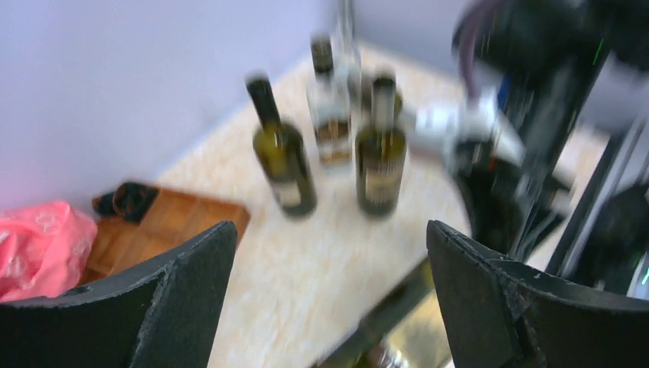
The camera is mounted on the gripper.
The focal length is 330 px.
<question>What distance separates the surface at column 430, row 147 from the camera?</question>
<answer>233 mm.</answer>
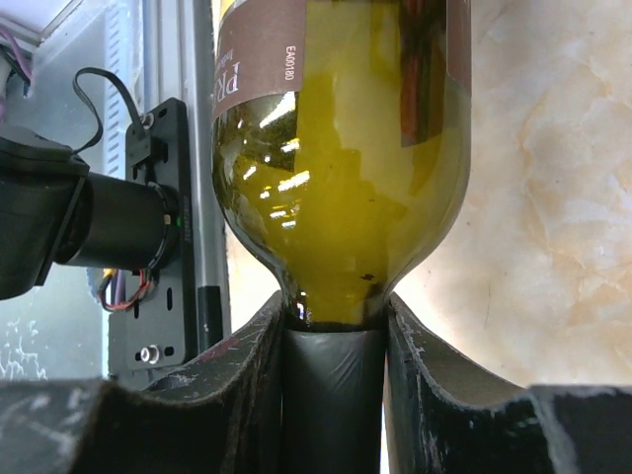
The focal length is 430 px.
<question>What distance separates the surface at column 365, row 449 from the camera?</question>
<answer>105 mm.</answer>
